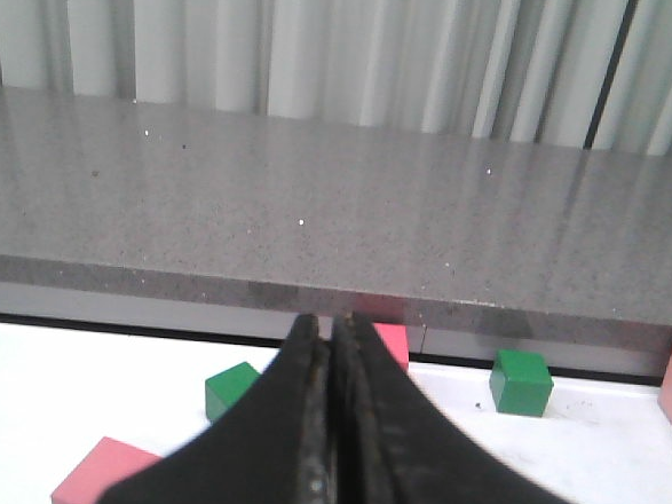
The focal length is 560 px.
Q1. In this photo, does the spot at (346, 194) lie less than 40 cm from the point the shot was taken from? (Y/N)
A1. N.

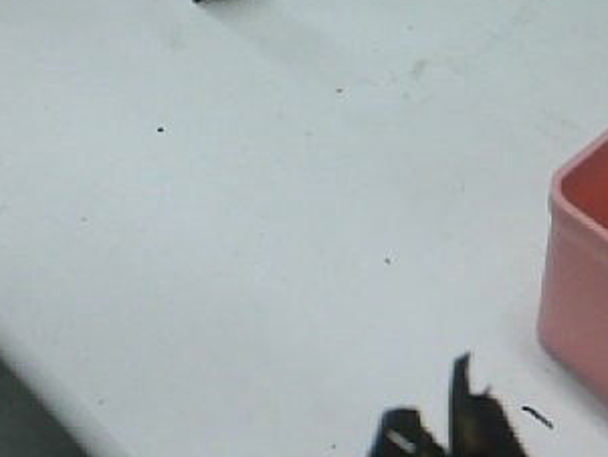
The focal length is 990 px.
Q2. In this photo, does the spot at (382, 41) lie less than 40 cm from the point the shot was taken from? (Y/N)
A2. N.

